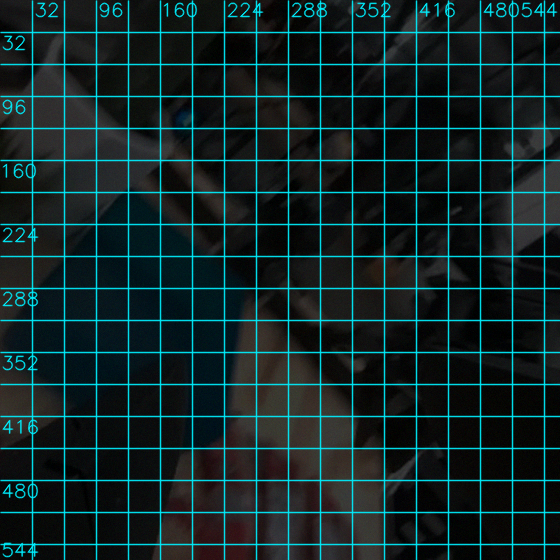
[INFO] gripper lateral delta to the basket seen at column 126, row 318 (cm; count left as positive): 14
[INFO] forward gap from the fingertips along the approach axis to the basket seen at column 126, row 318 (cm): 37
